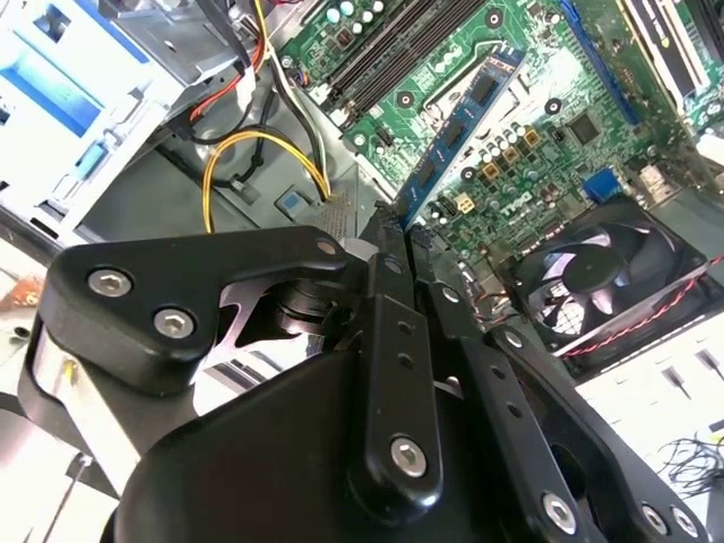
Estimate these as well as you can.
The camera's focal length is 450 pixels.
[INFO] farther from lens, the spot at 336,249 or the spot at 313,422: the spot at 336,249
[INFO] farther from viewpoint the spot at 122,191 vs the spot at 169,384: the spot at 122,191
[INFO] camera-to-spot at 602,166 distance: 34 centimetres
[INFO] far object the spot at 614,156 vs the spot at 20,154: the spot at 614,156
